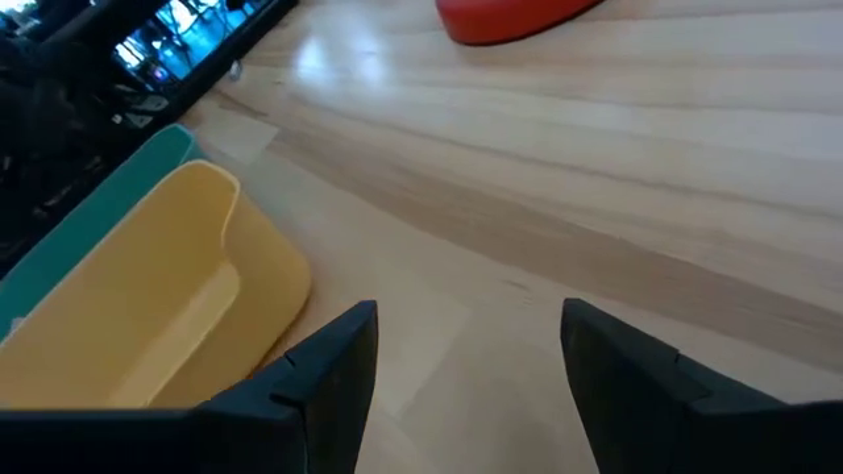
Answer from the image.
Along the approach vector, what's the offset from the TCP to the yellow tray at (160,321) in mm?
Roughly 110 mm ahead of the tips.
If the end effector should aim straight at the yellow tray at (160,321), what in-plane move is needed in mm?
Translate 159 mm left and 71 mm down.
